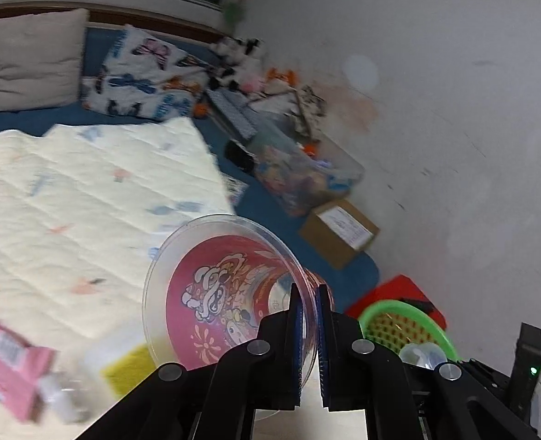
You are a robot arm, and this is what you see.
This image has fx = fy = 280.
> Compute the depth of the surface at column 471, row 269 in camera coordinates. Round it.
About 0.81m.
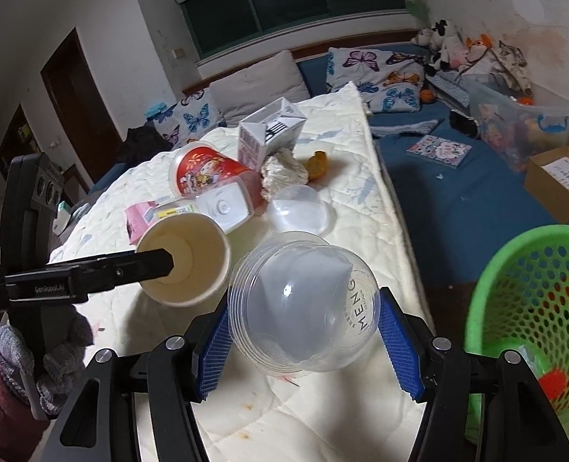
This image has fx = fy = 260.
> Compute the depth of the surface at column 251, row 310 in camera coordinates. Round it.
About 0.10m.
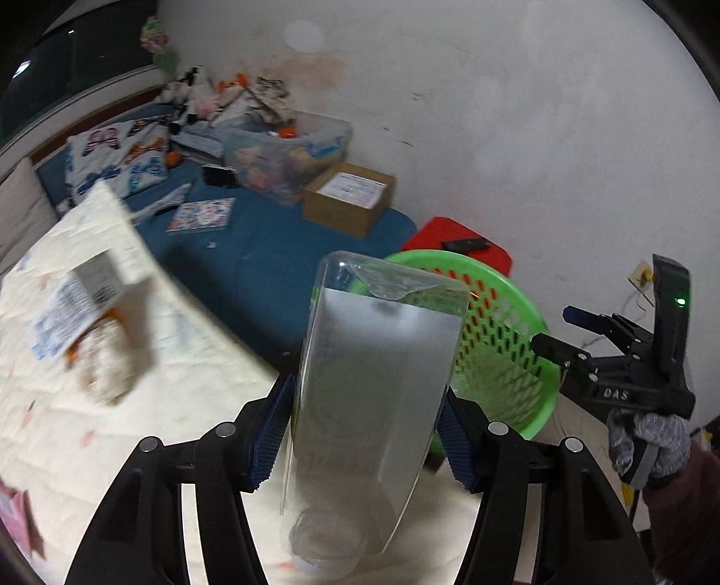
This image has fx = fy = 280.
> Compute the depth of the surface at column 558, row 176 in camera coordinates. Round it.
About 0.56m.
